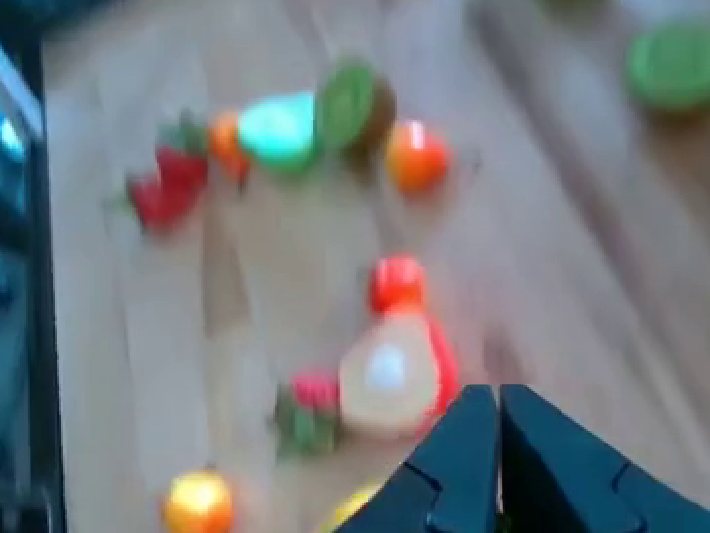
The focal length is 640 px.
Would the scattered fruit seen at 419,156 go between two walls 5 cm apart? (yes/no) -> yes
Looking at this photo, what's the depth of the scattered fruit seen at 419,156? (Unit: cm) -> about 33.5 cm
